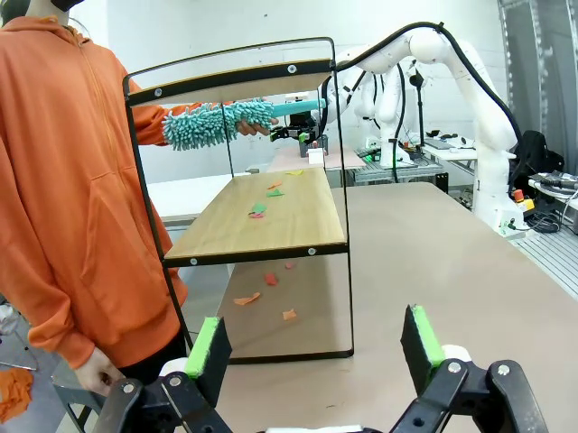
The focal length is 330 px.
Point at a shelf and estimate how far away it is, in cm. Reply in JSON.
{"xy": [262, 225], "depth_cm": 39.6}
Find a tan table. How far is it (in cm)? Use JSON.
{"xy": [452, 262], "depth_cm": 56.5}
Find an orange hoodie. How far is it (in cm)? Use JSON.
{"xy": [72, 181], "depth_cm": 37.9}
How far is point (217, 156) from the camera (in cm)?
365.2
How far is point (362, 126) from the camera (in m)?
2.98
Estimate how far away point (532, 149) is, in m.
2.03
